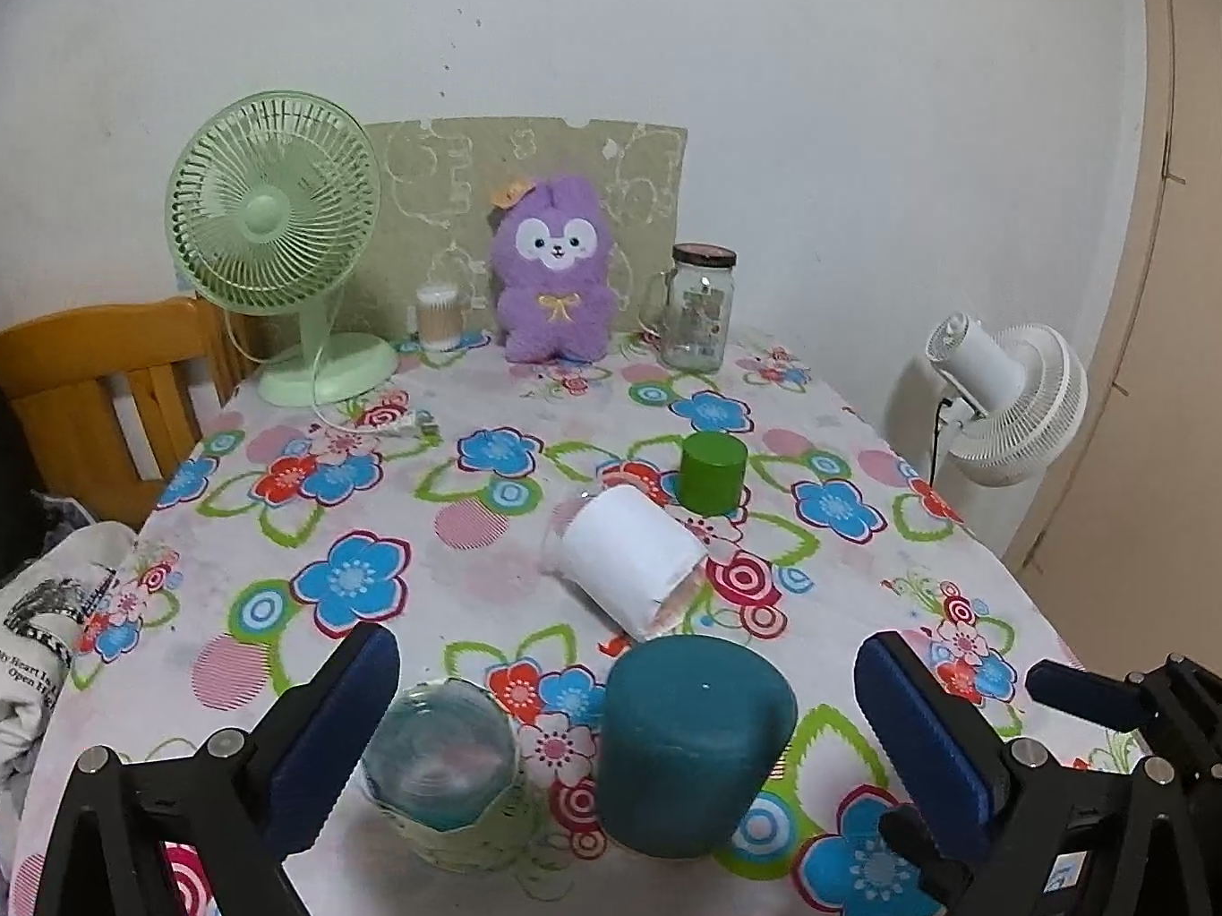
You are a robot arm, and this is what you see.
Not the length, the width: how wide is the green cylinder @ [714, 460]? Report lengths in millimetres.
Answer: 48 mm, roughly.
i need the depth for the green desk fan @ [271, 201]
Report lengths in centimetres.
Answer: It's 36.1 cm away.
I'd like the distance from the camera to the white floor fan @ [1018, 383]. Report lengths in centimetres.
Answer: I'd estimate 67.9 cm.
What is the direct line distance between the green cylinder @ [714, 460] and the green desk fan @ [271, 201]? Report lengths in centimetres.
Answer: Around 43.1 cm.
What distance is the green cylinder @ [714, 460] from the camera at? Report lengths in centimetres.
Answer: 39.5 cm or so.
